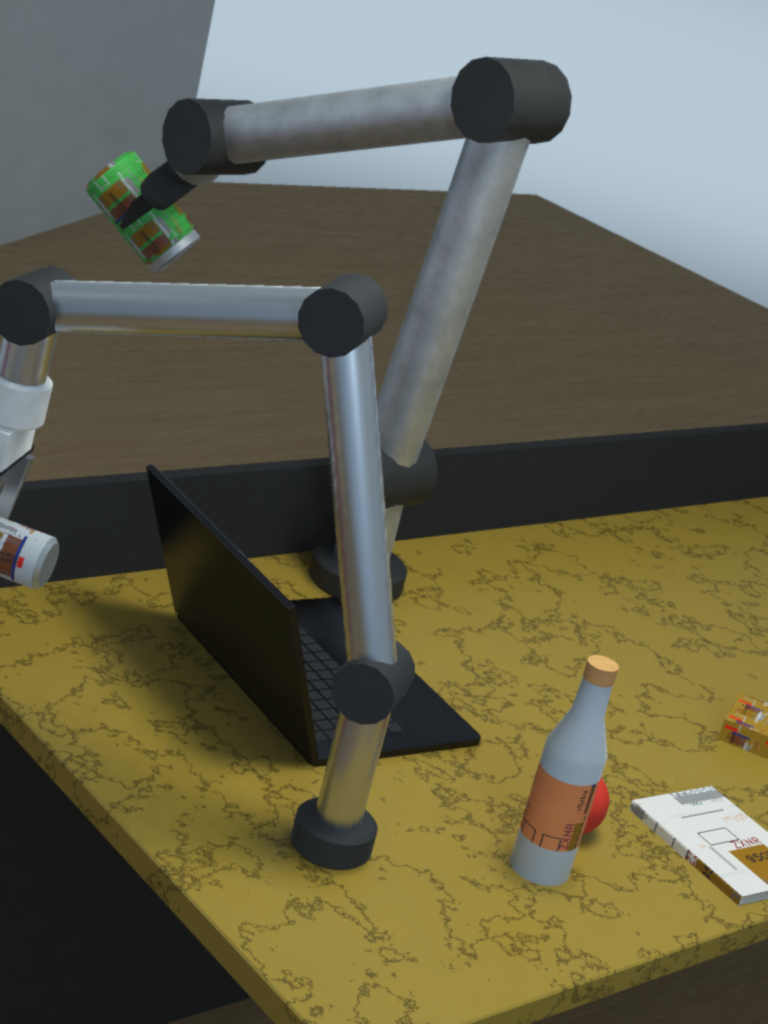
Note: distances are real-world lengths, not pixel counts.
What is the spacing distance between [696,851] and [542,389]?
12.468 ft

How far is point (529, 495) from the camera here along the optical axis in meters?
2.61

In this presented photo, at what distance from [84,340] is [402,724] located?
3.28 meters

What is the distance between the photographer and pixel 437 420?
16.965 ft

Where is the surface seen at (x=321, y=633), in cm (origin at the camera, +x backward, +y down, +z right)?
(-215.7, 14.0, -7.2)

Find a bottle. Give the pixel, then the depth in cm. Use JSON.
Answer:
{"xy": [566, 782], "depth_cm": 176.2}

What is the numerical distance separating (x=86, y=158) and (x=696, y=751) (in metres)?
4.36

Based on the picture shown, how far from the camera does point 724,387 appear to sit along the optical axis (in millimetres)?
6093

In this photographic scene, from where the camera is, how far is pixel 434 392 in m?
2.19

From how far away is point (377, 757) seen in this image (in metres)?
1.73

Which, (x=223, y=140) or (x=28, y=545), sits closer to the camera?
(x=28, y=545)

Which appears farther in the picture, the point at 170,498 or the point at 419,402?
the point at 419,402

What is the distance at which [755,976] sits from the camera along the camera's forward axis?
3.07 meters

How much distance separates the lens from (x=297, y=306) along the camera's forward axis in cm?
159.7

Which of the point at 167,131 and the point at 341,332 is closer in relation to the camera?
the point at 341,332

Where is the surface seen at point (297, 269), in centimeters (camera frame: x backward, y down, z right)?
(-620.2, -80.3, -28.6)

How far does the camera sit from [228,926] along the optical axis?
5.358ft

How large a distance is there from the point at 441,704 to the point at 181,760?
337mm

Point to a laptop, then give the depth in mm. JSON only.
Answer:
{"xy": [271, 641], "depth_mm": 1870}
